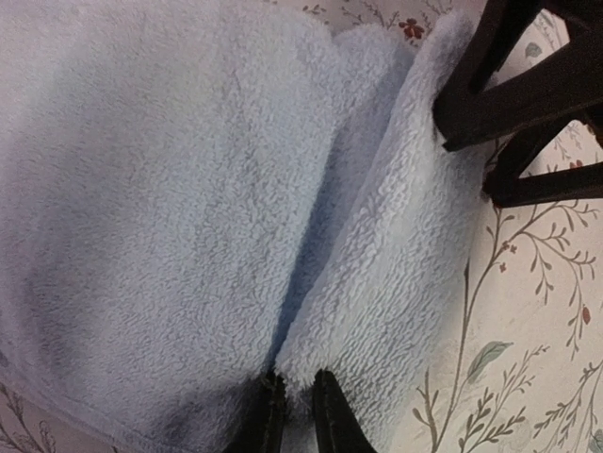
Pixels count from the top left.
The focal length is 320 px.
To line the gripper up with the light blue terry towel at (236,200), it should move 2.0cm left and 5.1cm up.
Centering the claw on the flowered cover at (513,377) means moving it 9.4cm right and 2.1cm down.
